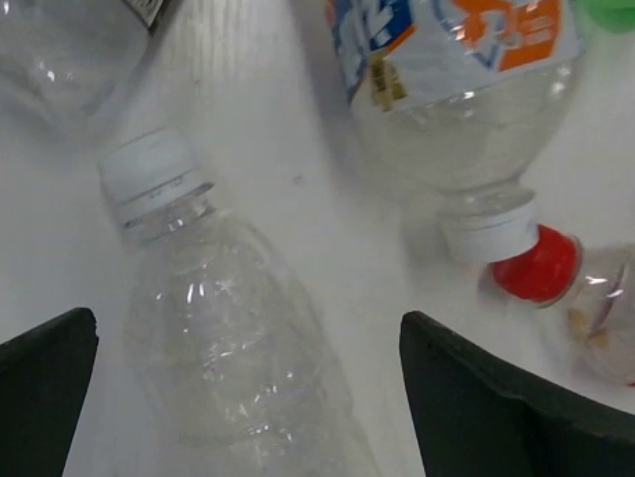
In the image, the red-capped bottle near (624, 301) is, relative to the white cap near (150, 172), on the right.
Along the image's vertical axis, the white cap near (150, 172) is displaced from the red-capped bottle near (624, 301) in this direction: up.
